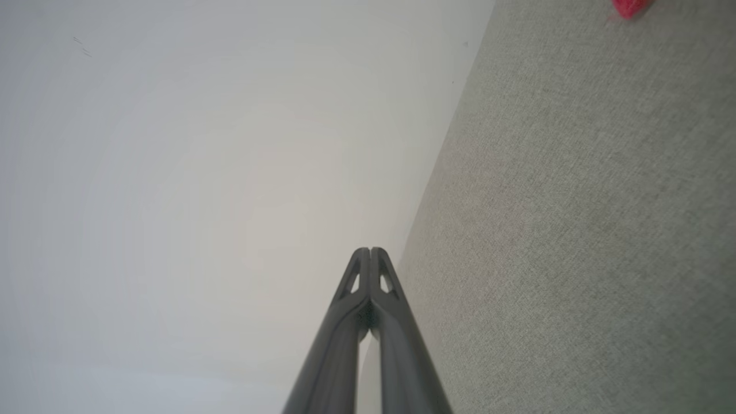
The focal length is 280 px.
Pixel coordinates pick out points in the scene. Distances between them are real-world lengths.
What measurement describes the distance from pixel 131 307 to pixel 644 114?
3.069 ft

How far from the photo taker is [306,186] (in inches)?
22.95

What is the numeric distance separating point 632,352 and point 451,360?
167 mm

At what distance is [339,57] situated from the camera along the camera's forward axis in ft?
1.625

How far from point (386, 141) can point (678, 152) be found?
47.1cm

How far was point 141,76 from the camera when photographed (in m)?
0.455

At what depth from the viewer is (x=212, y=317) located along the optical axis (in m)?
0.719

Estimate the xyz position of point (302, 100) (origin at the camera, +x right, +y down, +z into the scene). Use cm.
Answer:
(-11.9, -19.2, 52.0)

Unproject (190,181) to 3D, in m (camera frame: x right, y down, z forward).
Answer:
(-0.345, -0.046, 0.548)

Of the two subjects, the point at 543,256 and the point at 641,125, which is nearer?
the point at 641,125

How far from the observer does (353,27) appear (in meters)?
0.478

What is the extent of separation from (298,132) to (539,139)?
43.8 centimetres

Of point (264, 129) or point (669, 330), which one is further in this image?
point (264, 129)

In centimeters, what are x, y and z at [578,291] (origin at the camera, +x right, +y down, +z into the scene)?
(11.5, 4.7, 15.2)

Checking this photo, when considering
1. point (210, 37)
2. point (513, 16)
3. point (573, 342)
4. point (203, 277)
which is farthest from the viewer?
point (203, 277)

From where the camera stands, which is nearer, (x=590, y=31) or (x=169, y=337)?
(x=590, y=31)

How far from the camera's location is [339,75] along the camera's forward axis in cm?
50.9

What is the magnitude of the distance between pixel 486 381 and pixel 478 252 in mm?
99

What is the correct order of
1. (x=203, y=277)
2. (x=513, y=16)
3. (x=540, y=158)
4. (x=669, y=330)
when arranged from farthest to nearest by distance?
(x=203, y=277)
(x=513, y=16)
(x=540, y=158)
(x=669, y=330)

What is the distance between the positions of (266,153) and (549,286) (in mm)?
515

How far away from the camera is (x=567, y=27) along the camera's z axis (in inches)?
7.52

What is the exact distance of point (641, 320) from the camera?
0.397 ft

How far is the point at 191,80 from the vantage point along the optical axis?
470mm
